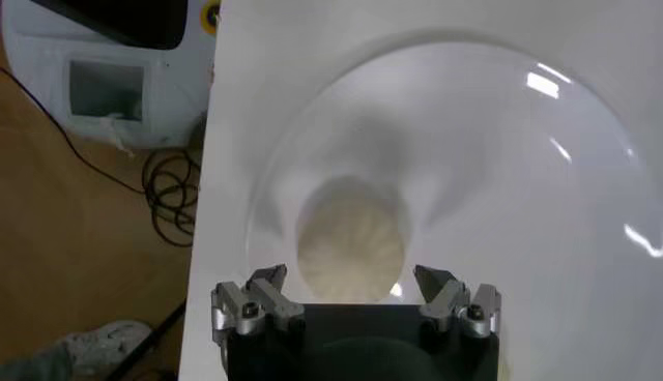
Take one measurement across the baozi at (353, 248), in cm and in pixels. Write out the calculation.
Real size ~ 7.7 cm
Edges: (299, 245), (404, 251)
Apparent size = sqrt((404 - 299)**2 + (251 - 245)**2) = 105 px
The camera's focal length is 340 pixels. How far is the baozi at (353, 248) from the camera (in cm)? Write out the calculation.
Distance from the camera = focal length * real size / apparent size = 340 * 7.7 / 105 = 24.9 cm
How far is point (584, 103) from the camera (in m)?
0.260
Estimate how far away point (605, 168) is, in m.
0.270
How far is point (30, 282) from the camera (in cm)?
104.7
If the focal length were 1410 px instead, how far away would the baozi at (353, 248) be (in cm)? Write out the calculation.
Distance from the camera = focal length * real size / apparent size = 1410 * 7.7 / 105 = 103.4 cm
